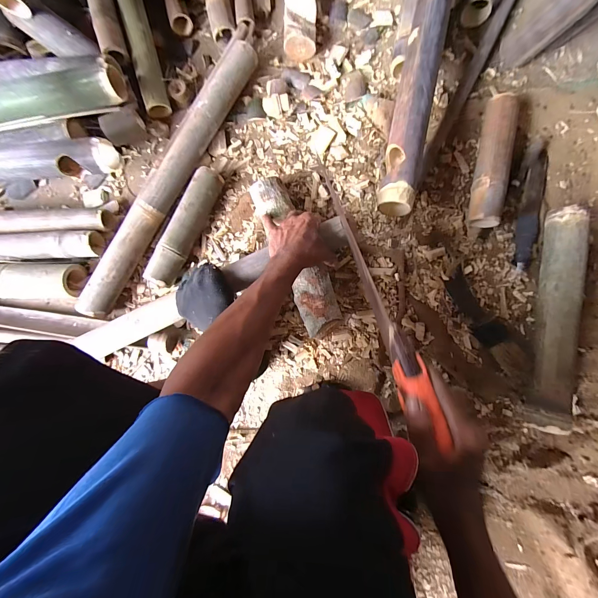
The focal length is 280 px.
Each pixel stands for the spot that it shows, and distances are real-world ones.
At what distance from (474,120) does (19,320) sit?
42.64 inches

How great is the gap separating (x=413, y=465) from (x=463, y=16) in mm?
875

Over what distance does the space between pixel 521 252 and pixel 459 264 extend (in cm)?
11.8

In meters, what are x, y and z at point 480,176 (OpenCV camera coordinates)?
(0.357, -0.241, 0.554)

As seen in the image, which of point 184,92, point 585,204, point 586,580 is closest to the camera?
point 586,580

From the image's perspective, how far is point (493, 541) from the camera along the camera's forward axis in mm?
516

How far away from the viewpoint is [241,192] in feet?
2.073

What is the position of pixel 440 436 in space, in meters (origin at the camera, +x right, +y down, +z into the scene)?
(0.146, 0.141, 0.289)

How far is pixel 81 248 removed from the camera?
0.579m

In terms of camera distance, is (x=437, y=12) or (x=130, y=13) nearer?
(x=437, y=12)

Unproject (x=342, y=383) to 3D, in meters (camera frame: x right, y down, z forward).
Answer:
(0.088, 0.172, 0.571)

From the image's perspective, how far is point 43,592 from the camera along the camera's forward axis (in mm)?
131

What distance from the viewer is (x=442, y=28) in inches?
20.05

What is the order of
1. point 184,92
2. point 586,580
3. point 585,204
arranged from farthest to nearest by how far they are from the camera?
1. point 184,92
2. point 585,204
3. point 586,580

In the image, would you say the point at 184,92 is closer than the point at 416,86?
No

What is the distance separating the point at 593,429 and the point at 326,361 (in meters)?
0.506

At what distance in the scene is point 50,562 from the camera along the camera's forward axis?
14.0 centimetres

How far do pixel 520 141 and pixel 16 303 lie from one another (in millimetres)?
1133

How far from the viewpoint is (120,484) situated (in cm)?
17.9

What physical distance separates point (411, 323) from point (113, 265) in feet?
2.018

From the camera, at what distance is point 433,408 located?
0.989ft

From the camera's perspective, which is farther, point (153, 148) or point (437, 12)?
point (153, 148)

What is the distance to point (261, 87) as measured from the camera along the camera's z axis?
0.647 m
